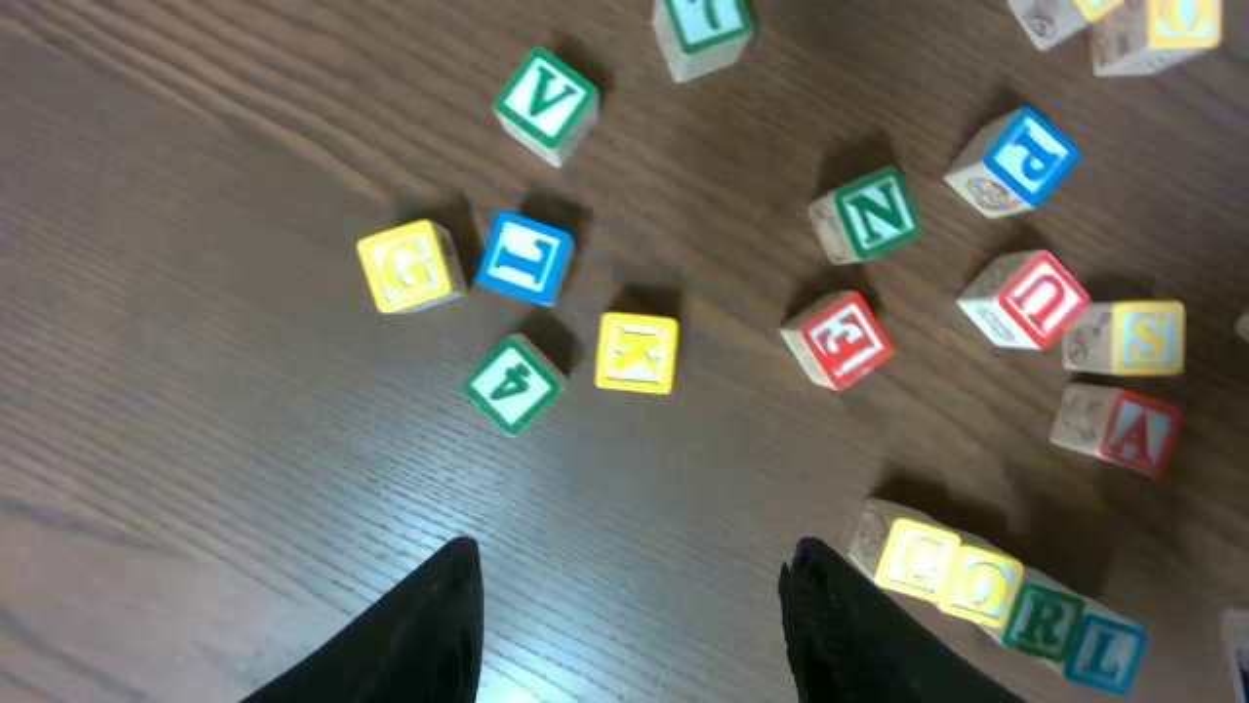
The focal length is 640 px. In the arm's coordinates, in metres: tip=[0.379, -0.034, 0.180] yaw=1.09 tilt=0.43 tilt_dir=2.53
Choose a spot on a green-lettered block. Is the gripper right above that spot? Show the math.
Green-lettered block: at (514, 387)
Where the gripper would land: (601, 414)
Gap right in the picture ≈ -0.036 m
Gap up in the picture ≈ 0.014 m
Picture right, in the arm's axes = (cos(yaw), sin(yaw)) = (cos(1.09), sin(1.09)) = (0.462, 0.887)
Picture up, in the arm's axes = (-sin(yaw), cos(yaw)) = (-0.887, 0.462)
Move = gap right × picture right + gap up × picture up = -0.036 × (0.462, 0.887) + 0.014 × (-0.887, 0.462) = (-0.029, -0.025) m
Goal = tip + move = (0.379, -0.034) + (-0.029, -0.025) = (0.350, -0.059) m
Distance to move = √((-0.029)² + (-0.025)²) = 0.038 m
Lined up (within 0.02 m)? 0.038 ≥ 0.02, so no
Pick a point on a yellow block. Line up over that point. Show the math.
Yellow block: at (635, 368)
Where the gripper would land: (601, 414)
Gap right in the picture ≈ 0.012 m
Gap up in the picture ≈ 0.022 m
Picture right, in the arm's axes = (cos(yaw), sin(yaw)) = (cos(1.09), sin(1.09)) = (0.462, 0.887)
Picture up, in the arm's axes = (-sin(yaw), cos(yaw)) = (-0.887, 0.462)
Move = gap right × picture right + gap up × picture up = 0.012 × (0.462, 0.887) + 0.022 × (-0.887, 0.462) = (-0.014, 0.021) m
Goal = tip + move = (0.379, -0.034) + (-0.014, 0.021) = (0.365, -0.013) m
Distance to move = √((-0.014)² + 0.021²) = 0.025 m
Lined up to begin with (within 0.02 m)? 0.025 ≥ 0.02, so no
